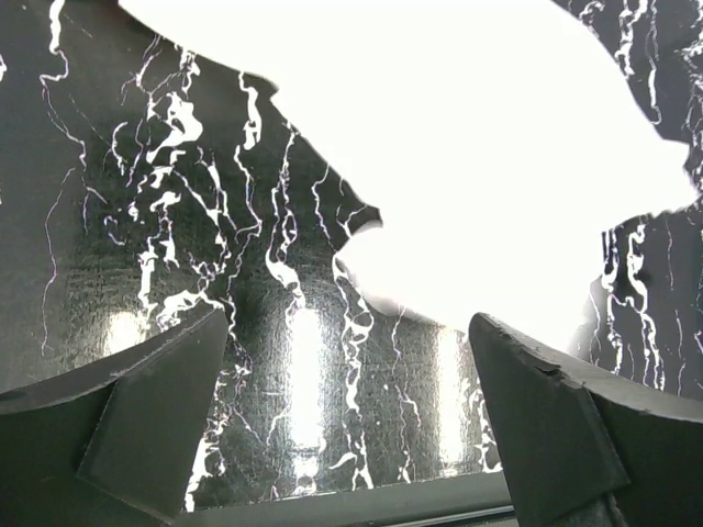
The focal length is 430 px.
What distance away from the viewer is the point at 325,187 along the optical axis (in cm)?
36.1

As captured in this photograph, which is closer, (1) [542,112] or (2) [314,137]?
(2) [314,137]

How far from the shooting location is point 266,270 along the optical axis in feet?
1.112

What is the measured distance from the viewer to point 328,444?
34.2 cm

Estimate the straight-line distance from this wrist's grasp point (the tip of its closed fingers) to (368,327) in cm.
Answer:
21.5

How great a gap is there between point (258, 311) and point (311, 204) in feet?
0.319

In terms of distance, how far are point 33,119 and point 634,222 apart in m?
0.568

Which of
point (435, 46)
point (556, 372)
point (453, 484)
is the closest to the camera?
point (556, 372)

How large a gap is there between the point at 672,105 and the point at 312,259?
0.486 m

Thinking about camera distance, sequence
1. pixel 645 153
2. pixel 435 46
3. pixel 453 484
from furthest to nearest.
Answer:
pixel 645 153 > pixel 435 46 > pixel 453 484

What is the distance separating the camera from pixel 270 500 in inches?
12.76

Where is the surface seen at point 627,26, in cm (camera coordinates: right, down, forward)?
(32.4, -28.4, 50.0)

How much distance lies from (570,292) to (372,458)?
0.257m

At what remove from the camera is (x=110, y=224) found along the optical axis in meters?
0.306

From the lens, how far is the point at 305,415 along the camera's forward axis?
338mm

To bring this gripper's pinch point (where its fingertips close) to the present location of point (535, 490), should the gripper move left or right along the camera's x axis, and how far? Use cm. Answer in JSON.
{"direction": "right", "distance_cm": 4.4}

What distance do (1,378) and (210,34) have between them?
29.2 cm

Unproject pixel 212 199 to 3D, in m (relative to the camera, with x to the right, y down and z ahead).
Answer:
(-0.109, -0.053, 0.331)

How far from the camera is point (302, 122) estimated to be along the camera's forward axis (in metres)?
0.360

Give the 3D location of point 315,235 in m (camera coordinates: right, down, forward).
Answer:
(-0.031, -0.027, 0.355)

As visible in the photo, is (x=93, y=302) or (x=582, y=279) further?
(x=582, y=279)

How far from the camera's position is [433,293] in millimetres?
384

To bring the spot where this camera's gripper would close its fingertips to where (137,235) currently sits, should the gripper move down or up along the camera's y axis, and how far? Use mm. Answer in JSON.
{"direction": "up", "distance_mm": 43}

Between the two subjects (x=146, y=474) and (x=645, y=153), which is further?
(x=645, y=153)

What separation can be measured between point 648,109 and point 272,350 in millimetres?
507

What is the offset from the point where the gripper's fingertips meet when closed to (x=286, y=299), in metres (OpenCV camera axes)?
(-0.052, 0.006, 0.193)

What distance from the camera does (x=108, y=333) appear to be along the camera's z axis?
0.300 m
